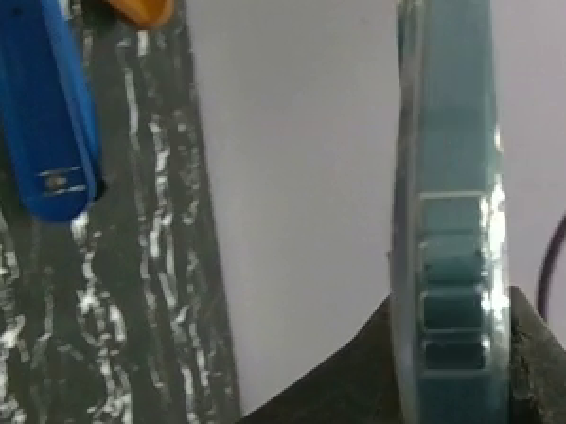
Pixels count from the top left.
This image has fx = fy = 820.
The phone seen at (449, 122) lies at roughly 4 in from the camera.
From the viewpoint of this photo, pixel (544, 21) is 29 in away.
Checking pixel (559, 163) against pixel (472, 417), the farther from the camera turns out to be pixel (559, 163).
